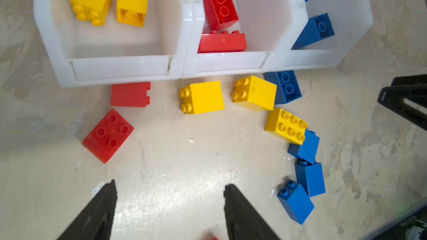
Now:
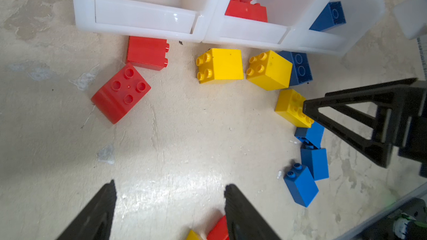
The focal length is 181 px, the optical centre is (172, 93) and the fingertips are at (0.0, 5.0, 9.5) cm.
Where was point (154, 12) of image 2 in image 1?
[128, 63]
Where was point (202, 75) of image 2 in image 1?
[184, 108]
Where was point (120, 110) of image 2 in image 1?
[108, 151]
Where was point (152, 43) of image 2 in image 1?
[133, 86]
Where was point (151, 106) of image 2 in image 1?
[138, 142]
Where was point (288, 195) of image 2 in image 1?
[283, 212]
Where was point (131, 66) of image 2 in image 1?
[114, 111]
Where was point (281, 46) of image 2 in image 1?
[263, 70]
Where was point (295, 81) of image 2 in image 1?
[282, 101]
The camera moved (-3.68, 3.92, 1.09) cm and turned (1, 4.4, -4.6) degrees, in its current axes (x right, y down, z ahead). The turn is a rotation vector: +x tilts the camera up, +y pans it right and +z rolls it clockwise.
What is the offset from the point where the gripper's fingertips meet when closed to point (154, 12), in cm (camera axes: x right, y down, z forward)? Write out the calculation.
In image 1: (128, 63)
Lens distortion: small
Without the rotation = (128, 63) rotated by (-1, -4.4, 4.6) degrees = (116, 62)
Parallax in y = 62 - 12 = 50 px
Pixels from centre = 62 - 93 = -31 px
Depth = (focal length * move down - pixels from centre * move ahead) / parallax = (181 * 3.92 - (-31) * 1.09) / 50 = (709.52 - (-33.79)) / 50 = 743.31 / 50 = 14.9 cm
Right of the camera ≈ -1.5 cm
Down from the camera ≈ -6.3 cm
From the fingertips = (right, down, depth) - fingertips = (-1.5, -6.3, 14.9) - (0.0, 5.0, 9.5) = (-1.5, -11.3, 5.4) cm
Between the fingers? no
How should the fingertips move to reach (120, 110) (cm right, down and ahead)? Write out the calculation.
In image 1: (108, 151)
Lens distortion: small
Without the rotation = (108, 151) rotated by (-1, -4.4, 4.6) degrees = (87, 150)
Parallax in y = 150 - 110 = 40 px
Pixels from centre = 150 - 93 = 57 px
Depth = (focal length * move down - pixels from centre * move ahead) / parallax = (181 * 3.92 - 57 * 1.09) / 40 = (709.52 - 62.13) / 40 = 647.39 / 40 = 16.2 cm
Right of the camera = (x - centre x) * depth / focal length = (120 - 172) * 16.2 / 181 = -4.7 cm
Down from the camera = (y - centre y) * depth / focal length = (110 - 93) * 16.2 / 181 = 1.5 cm
From the fingertips = (right, down, depth) - fingertips = (-4.7, 1.5, 16.2) - (0.0, 5.0, 9.5) = (-4.7, -3.5, 6.7) cm
Between the fingers? no
